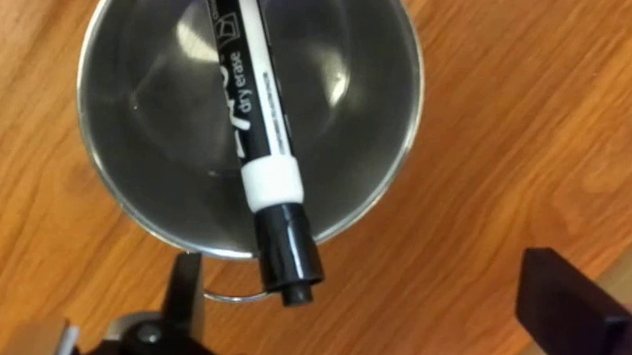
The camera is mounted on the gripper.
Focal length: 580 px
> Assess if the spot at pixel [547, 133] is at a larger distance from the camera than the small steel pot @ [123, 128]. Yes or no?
Yes.
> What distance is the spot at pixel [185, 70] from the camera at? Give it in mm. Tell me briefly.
It's 215 mm away.
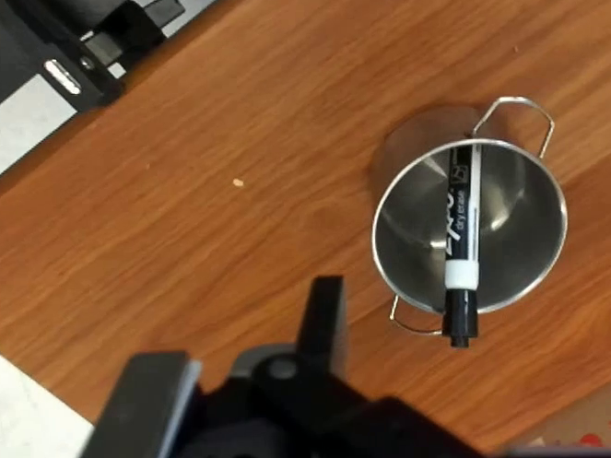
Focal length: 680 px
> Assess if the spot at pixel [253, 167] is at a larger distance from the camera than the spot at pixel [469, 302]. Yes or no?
Yes.
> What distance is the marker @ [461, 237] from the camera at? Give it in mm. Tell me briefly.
It's 331 mm away.
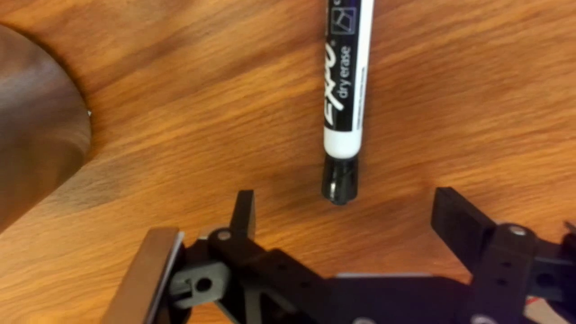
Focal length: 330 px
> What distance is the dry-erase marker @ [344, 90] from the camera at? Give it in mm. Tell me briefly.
It's 140 mm away.
